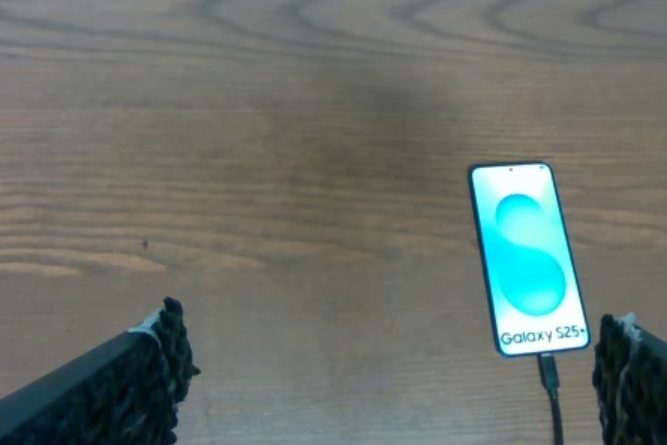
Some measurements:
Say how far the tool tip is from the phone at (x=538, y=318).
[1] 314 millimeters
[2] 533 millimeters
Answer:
1
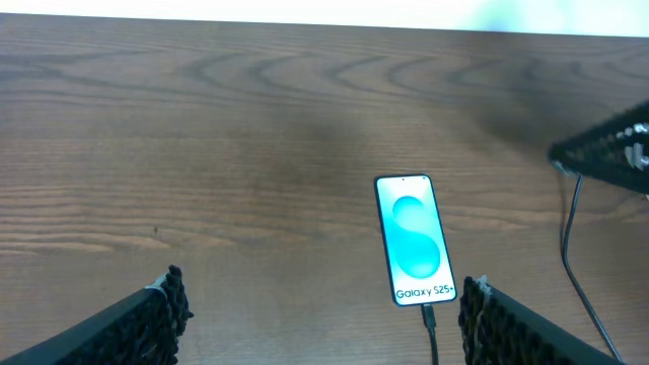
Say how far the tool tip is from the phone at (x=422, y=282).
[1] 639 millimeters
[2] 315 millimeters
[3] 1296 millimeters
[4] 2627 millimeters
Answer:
2
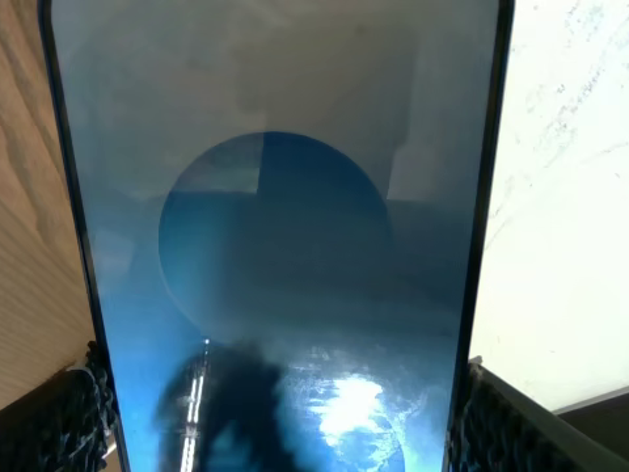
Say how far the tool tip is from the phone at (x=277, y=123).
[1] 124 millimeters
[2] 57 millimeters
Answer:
2
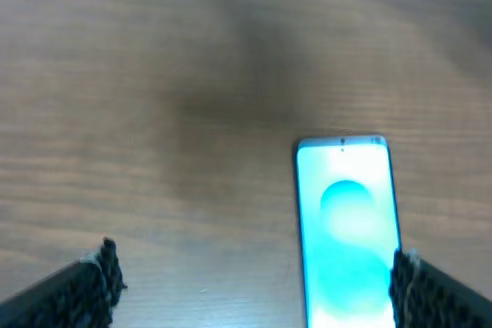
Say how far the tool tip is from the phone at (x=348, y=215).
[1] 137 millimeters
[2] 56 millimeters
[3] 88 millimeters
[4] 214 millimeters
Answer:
1
